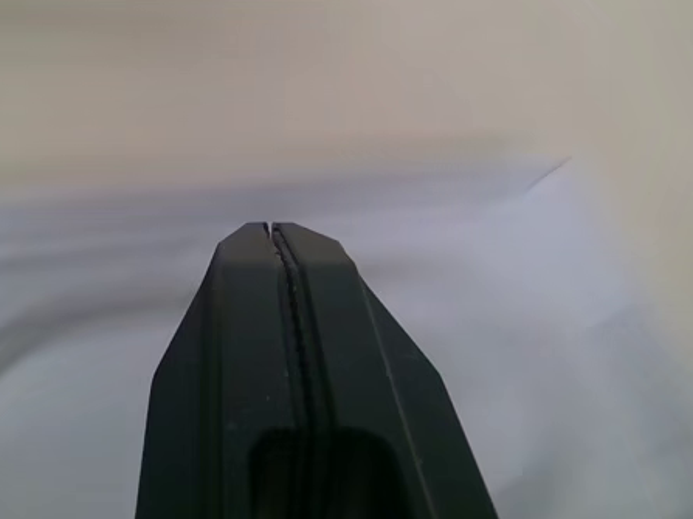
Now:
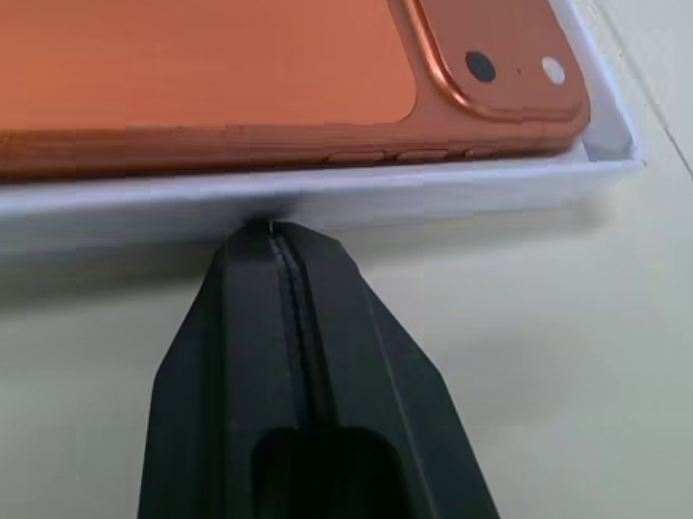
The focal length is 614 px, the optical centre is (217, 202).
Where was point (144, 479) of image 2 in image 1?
on the gripper
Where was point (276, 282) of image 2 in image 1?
on the gripper
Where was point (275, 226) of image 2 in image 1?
on the gripper
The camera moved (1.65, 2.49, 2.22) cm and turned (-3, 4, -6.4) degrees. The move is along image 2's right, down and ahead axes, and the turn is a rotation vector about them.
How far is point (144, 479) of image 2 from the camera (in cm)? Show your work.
In image 1: it moves with the camera, so can't triangulate
Depth by eye ≈ 5.6 cm
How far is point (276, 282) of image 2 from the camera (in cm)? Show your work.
In image 1: it moves with the camera, so can't triangulate
Depth by eye ≈ 7.2 cm
